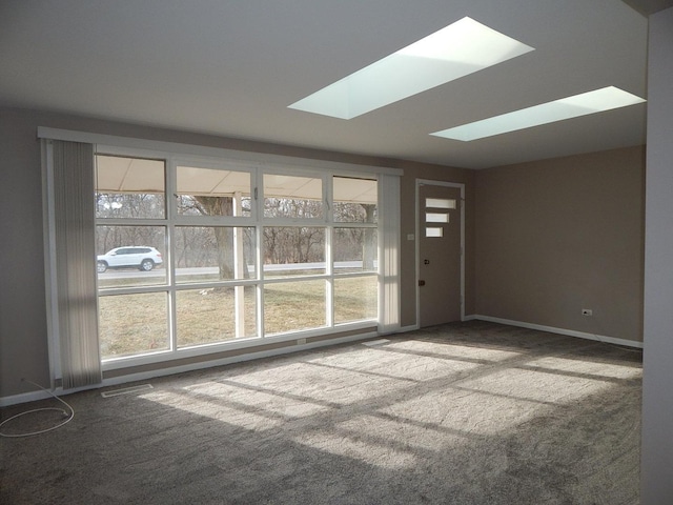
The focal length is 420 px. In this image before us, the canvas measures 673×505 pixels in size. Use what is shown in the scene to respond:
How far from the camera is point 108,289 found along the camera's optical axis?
3986mm

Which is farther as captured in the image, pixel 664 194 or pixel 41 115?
pixel 41 115

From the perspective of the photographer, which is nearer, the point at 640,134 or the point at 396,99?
the point at 396,99

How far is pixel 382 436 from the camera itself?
2.91 metres

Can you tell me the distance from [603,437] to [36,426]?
4.09 m

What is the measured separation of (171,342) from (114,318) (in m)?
0.60

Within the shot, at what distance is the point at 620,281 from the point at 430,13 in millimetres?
4772

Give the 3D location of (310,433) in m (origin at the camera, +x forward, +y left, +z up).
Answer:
(2.96, 0.18, -1.29)

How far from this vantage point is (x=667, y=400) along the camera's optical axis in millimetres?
1529

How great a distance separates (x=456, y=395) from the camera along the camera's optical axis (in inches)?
144

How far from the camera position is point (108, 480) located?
2420 mm

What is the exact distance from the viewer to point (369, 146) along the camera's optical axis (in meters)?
5.08

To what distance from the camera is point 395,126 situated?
413 centimetres

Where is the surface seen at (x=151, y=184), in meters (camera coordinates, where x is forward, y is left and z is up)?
(4.24, 1.89, 0.69)

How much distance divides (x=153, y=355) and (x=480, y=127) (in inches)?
168

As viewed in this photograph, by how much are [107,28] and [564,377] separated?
4.60m

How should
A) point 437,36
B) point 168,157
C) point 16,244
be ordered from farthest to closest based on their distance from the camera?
point 168,157, point 16,244, point 437,36

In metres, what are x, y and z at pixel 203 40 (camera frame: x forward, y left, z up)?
(2.31, 0.74, 1.18)

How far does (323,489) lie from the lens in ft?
7.55

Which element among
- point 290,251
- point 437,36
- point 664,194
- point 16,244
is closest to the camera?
point 664,194

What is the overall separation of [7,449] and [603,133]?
5.91 m

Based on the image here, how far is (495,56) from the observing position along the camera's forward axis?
262 centimetres

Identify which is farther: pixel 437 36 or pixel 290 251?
pixel 290 251
